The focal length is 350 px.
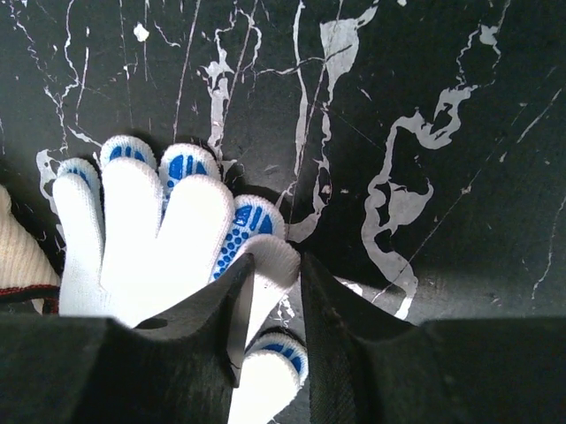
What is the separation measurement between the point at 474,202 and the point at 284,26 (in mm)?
92

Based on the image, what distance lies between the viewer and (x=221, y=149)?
0.478ft

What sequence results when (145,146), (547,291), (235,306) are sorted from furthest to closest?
(145,146), (547,291), (235,306)

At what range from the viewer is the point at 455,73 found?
0.365ft

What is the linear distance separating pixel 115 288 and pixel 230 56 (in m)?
0.12

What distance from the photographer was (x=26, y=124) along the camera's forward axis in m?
0.17

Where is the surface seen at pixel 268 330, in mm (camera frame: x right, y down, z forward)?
(-8, 57, 173)

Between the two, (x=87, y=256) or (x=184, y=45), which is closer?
(x=184, y=45)

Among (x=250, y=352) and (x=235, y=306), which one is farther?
(x=250, y=352)

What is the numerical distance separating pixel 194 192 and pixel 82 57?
0.08m

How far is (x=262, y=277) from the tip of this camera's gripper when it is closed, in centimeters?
1.0

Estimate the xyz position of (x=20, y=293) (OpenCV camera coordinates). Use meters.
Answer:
(-0.138, 0.041, 0.180)

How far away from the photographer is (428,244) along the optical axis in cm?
13.3

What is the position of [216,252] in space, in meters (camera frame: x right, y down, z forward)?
(-0.029, 0.016, 0.148)

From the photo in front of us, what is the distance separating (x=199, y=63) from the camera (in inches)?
5.32

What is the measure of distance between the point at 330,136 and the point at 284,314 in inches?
3.41

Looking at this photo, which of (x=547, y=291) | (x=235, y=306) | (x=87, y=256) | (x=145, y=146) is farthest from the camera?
(x=87, y=256)

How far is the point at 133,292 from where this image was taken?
0.17 m

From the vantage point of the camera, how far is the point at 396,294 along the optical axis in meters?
0.14

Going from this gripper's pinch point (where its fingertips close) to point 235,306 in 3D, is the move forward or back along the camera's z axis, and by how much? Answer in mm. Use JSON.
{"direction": "back", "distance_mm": 55}

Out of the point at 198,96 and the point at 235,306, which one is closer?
the point at 235,306

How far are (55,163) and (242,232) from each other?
0.11 m

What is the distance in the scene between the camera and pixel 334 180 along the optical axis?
136mm

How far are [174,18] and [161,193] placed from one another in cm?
7.0

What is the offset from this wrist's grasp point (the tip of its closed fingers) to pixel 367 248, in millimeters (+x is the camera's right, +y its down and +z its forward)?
(37, -6, -7)

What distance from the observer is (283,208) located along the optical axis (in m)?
0.15

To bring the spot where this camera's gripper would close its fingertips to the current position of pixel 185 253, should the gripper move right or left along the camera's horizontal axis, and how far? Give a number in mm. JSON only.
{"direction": "left", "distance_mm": 41}
